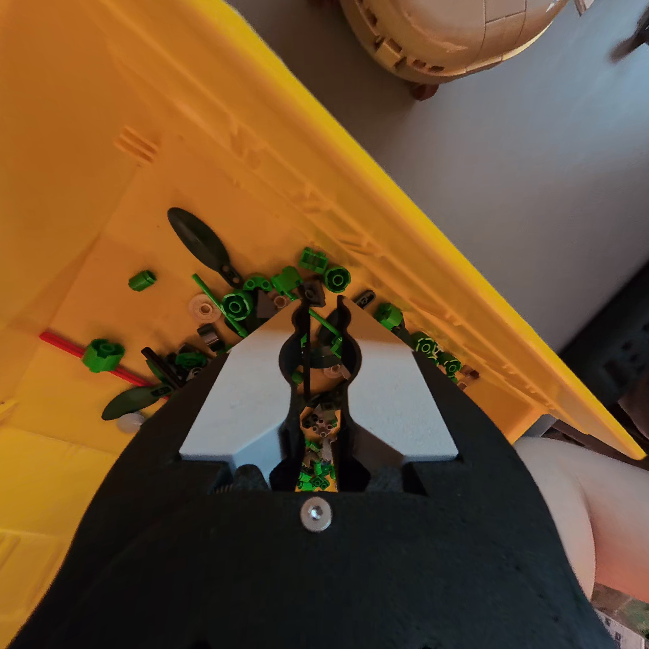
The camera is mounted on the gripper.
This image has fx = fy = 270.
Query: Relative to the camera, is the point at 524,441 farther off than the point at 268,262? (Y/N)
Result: Y
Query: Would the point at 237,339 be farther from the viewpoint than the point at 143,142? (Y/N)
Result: Y
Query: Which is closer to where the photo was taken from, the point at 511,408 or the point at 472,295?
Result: point at 472,295
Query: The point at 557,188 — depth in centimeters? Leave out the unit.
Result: 18.5
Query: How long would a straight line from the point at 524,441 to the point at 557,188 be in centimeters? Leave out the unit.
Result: 22.1
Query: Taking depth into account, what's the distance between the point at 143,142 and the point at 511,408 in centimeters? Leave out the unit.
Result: 26.4
